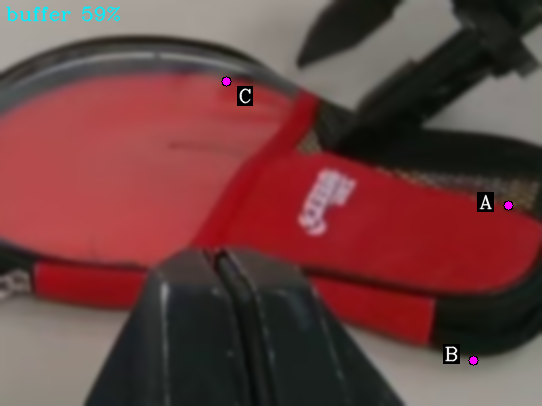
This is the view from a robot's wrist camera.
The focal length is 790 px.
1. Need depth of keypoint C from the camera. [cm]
42.5 centimetres
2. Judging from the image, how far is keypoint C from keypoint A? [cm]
16.5 centimetres
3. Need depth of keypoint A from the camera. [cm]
32.7 centimetres
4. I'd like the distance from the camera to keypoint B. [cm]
28.0 centimetres
